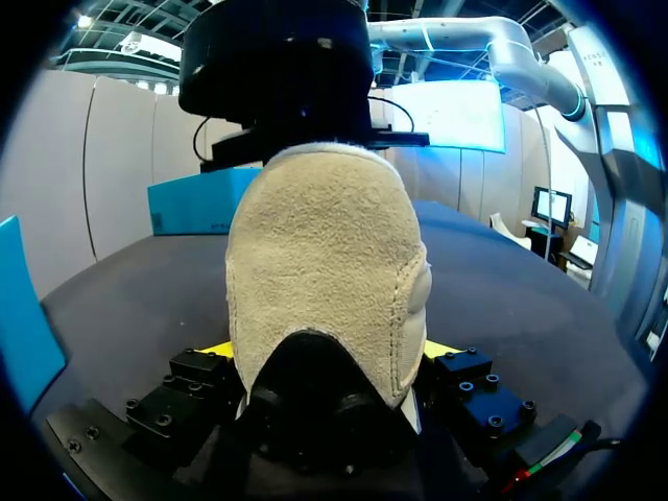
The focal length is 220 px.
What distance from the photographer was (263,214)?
7.2 cm

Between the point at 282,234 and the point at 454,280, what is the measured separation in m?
0.237

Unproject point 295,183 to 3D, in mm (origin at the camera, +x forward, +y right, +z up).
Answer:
(69, -12, 24)

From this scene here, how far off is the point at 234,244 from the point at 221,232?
0.425 meters

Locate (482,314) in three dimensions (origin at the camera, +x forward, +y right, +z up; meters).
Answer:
(0.170, 0.143, -0.056)

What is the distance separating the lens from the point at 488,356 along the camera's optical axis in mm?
121

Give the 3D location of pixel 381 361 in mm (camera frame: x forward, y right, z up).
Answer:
(68, 17, -36)

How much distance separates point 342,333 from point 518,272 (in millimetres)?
328

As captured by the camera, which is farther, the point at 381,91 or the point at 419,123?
the point at 381,91

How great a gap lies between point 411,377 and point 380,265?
0.048 meters

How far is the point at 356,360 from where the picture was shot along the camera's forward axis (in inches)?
2.59

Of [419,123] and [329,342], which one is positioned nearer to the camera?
[329,342]

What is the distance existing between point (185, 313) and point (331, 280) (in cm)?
18.3

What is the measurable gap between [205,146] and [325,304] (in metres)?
2.783

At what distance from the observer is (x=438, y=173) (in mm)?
1950

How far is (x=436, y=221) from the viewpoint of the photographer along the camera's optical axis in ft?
1.798

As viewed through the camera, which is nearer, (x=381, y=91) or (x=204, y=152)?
(x=381, y=91)

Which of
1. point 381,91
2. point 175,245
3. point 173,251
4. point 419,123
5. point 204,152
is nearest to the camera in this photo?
point 173,251

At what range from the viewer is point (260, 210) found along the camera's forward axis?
2.84 inches

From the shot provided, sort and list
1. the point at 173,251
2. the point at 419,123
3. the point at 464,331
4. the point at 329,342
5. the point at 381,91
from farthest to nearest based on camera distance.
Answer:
the point at 381,91, the point at 419,123, the point at 173,251, the point at 464,331, the point at 329,342

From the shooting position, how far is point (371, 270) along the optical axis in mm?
70

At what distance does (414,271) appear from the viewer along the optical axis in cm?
7.3

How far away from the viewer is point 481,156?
5.468ft
